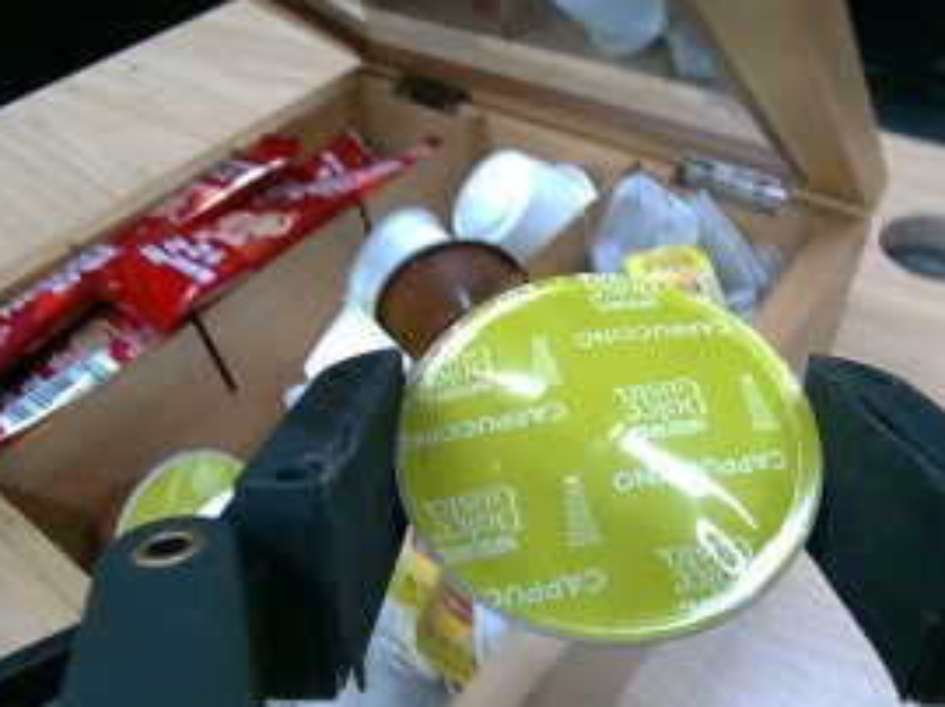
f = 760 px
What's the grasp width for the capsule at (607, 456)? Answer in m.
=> Close to 0.047 m.
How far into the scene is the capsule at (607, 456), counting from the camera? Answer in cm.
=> 8.8 cm, roughly.
